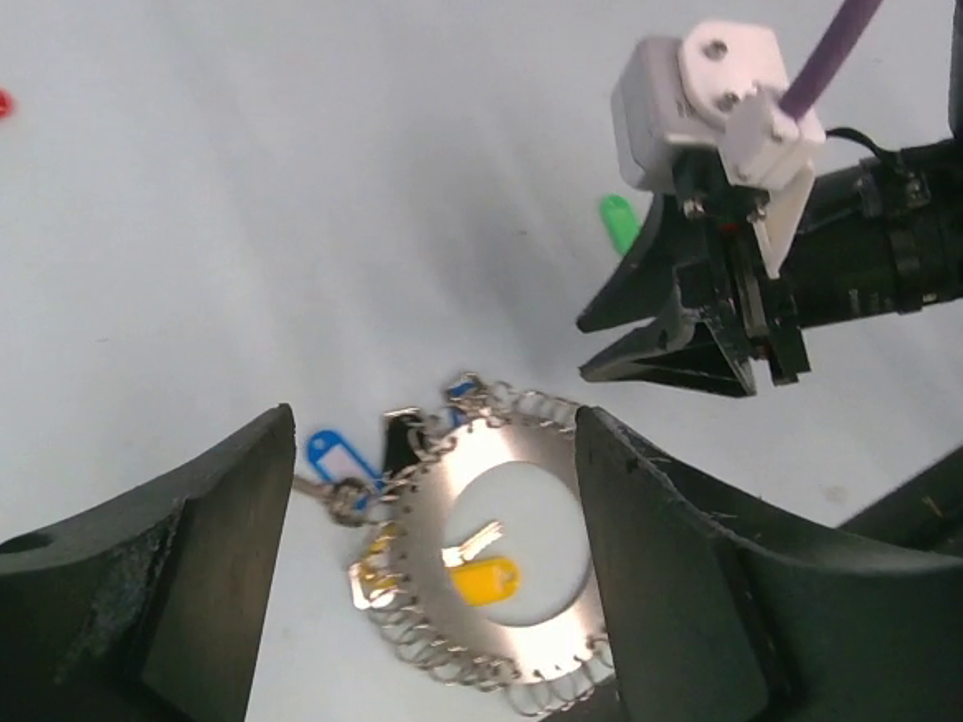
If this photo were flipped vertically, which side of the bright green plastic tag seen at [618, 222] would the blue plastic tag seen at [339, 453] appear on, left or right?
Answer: left
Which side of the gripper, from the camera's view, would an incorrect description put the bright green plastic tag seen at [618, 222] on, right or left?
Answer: left
